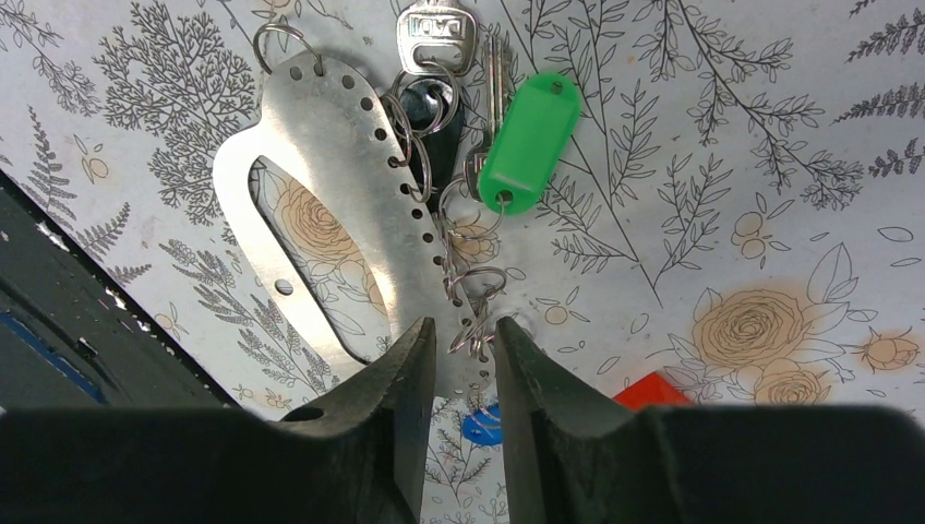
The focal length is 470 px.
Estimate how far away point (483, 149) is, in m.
0.161
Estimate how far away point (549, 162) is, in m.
0.155
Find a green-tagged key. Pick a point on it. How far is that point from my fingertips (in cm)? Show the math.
Where the fingertips would meet: at (464, 325), depth ≈ 14.9 cm
Green-tagged key: at (529, 143), depth ≈ 15.3 cm
Forward = object depth - fingertip depth = 15.3 - 14.9 = 0.4 cm
Right of the fingertips ≈ 2.1 cm
Down from the fingertips ≈ -5.8 cm
Straight-line distance = sqrt(forward^2 + right^2 + down^2) = sqrt(0.4^2 + 2.1^2 + (-5.8)^2) = 6.2 cm
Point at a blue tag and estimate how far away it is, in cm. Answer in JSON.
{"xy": [481, 427], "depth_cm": 22.9}
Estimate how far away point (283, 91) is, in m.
0.153
